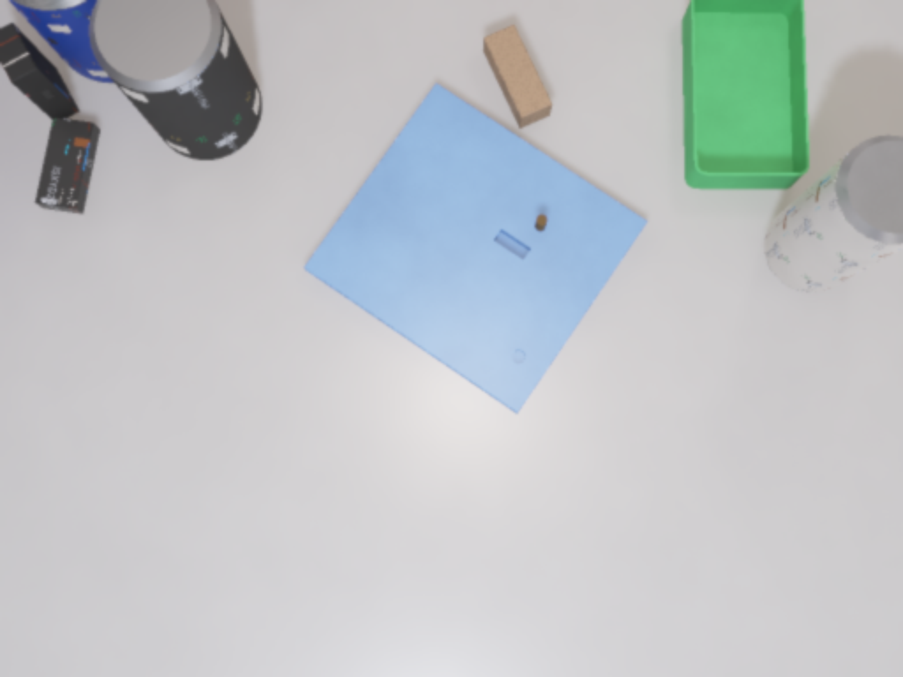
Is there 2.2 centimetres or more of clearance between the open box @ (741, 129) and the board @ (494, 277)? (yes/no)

yes

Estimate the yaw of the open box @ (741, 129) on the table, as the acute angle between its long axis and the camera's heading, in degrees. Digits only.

5

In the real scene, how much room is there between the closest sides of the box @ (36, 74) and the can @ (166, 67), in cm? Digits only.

4.5

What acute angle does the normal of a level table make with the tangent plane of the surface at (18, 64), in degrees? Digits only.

89

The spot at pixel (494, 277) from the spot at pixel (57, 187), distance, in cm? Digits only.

26.2

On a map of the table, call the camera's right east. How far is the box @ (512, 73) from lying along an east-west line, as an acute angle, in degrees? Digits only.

66

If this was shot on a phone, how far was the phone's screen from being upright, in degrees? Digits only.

82

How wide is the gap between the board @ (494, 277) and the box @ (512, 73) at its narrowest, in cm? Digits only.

0.7

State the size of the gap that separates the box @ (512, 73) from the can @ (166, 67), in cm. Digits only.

13.6

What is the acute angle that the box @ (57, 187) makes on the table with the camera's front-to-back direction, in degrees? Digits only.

13

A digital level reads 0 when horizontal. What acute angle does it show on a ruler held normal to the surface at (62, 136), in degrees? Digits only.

90

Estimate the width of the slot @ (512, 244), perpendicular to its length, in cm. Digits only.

0.8

